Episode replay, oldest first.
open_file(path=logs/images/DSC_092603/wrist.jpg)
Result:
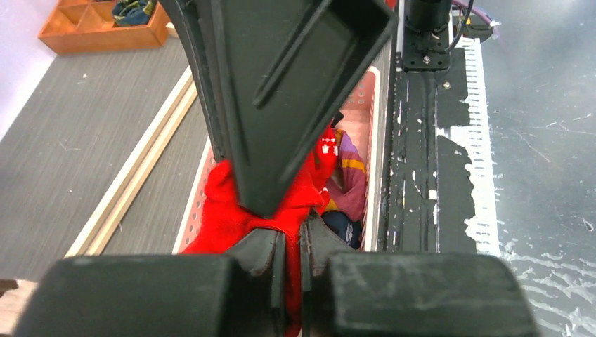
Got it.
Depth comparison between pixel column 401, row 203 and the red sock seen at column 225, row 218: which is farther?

Pixel column 401, row 203

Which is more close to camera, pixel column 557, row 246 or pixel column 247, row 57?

Pixel column 247, row 57

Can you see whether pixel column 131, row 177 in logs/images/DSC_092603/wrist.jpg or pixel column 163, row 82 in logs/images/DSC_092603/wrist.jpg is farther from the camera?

Pixel column 163, row 82 in logs/images/DSC_092603/wrist.jpg

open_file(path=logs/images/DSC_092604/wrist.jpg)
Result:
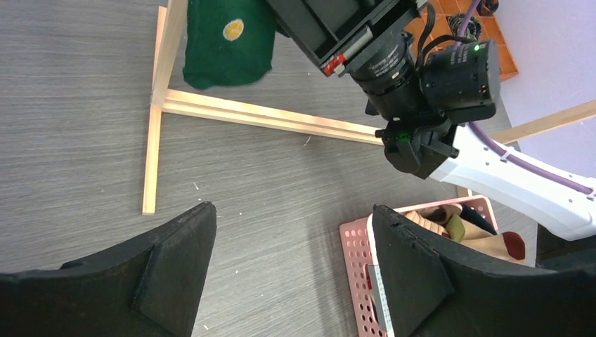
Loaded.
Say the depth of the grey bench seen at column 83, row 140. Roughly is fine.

0.33 m

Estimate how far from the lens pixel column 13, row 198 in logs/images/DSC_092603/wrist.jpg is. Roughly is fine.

0.51 m

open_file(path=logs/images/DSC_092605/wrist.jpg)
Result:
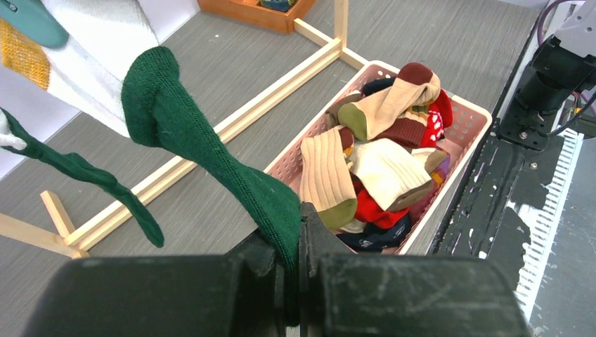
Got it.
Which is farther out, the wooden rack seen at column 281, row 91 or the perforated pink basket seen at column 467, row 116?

The wooden rack

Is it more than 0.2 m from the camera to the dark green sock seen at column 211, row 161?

No

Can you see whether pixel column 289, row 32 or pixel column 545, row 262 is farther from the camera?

Pixel column 289, row 32

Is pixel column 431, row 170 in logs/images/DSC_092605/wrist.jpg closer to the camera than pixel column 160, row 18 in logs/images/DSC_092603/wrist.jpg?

Yes

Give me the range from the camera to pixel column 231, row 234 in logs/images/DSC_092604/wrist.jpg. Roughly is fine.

0.39 m

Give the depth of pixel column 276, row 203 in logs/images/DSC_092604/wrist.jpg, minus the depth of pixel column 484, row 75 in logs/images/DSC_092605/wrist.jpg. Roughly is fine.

-0.15 m

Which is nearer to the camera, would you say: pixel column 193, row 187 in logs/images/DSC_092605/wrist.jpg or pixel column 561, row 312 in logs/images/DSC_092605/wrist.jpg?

Pixel column 561, row 312 in logs/images/DSC_092605/wrist.jpg

